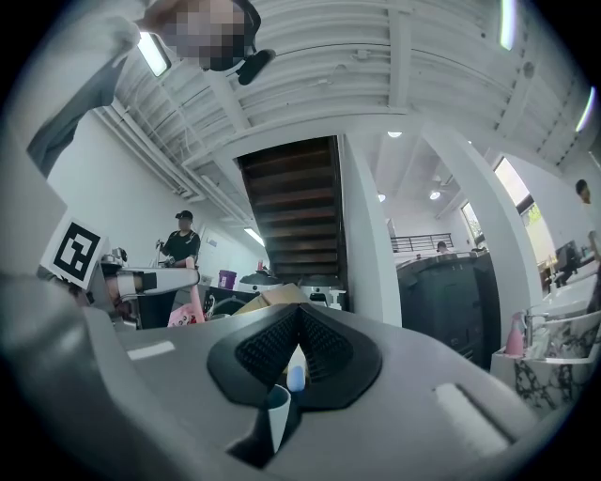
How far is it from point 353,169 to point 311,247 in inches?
53.02

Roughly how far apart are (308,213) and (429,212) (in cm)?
659.9

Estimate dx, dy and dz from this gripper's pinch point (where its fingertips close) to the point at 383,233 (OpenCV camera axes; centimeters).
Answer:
(46.4, -7.1, 61.7)

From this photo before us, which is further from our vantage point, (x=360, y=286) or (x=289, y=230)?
(x=289, y=230)

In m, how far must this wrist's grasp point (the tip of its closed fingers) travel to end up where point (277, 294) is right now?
0.503

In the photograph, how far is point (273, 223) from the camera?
2.098m

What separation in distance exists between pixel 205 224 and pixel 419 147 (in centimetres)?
603.9

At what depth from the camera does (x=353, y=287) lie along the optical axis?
1602 millimetres

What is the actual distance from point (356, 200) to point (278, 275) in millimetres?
1943

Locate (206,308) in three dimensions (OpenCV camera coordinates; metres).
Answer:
(-0.564, 0.426, 0.693)

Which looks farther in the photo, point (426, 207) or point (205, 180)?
point (426, 207)

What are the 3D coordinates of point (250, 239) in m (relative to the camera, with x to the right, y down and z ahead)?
(-1.395, 0.067, 3.734)

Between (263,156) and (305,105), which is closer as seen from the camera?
(305,105)

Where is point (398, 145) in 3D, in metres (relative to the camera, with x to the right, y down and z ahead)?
(2.885, -2.719, 3.290)

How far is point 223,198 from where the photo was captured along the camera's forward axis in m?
2.108

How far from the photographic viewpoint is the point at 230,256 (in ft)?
9.962

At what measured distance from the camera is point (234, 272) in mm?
1172

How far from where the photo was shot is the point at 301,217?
1943mm

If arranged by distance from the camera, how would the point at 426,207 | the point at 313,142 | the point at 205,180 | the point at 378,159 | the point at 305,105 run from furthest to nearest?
the point at 426,207 → the point at 378,159 → the point at 205,180 → the point at 313,142 → the point at 305,105

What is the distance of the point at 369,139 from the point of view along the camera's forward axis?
3.331 meters

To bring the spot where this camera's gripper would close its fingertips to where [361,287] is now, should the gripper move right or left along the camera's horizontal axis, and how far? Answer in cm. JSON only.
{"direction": "right", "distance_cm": 52.5}

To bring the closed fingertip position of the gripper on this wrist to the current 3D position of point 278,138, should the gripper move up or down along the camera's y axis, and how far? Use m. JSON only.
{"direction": "up", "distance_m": 1.071}

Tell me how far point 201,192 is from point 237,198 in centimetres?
60.5

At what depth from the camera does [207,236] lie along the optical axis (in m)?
2.458

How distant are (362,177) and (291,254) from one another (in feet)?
5.890

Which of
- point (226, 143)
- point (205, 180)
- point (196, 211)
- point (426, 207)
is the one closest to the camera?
point (226, 143)

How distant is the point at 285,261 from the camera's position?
94.63 inches
